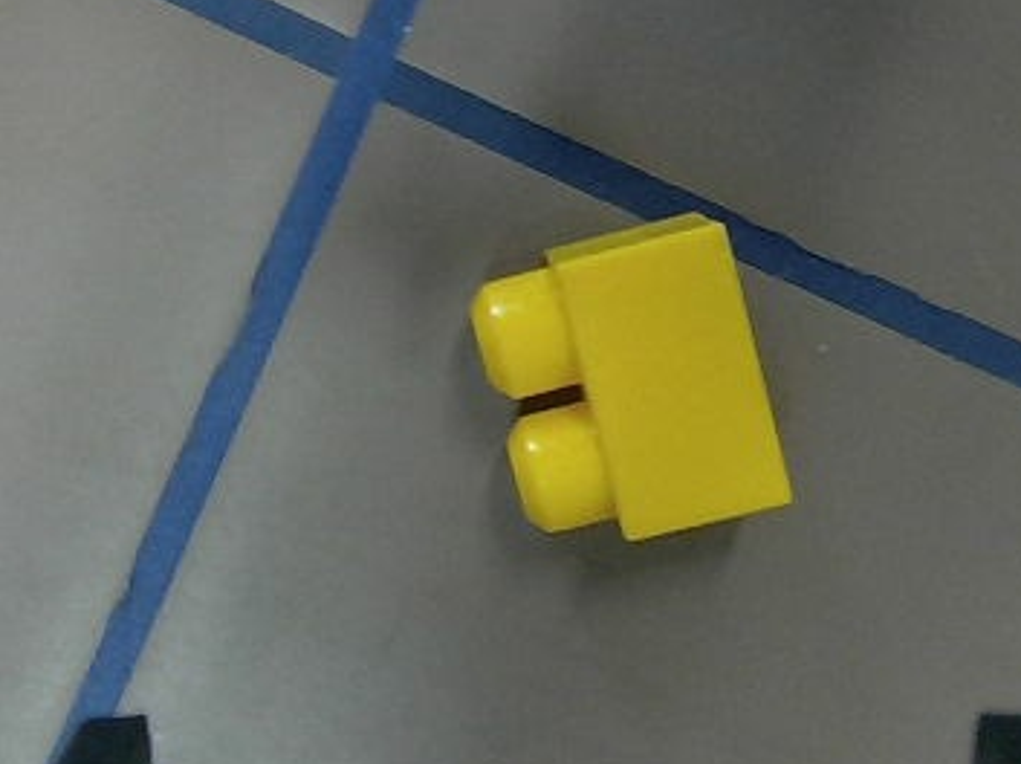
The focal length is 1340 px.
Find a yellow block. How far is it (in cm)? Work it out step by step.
Position in the image: (637, 322)
Edge pixels: (590, 242), (663, 531)
Size in pixels = sqrt((663 - 590)**2 + (531 - 242)**2) = 298 px
Actual size ~ 6.4 cm
Distance = focal length * actual size / size in pixels = 1340 * 6.4 / 298 = 28.8 cm
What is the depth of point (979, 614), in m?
0.324
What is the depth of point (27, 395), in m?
0.314
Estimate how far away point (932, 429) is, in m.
0.320
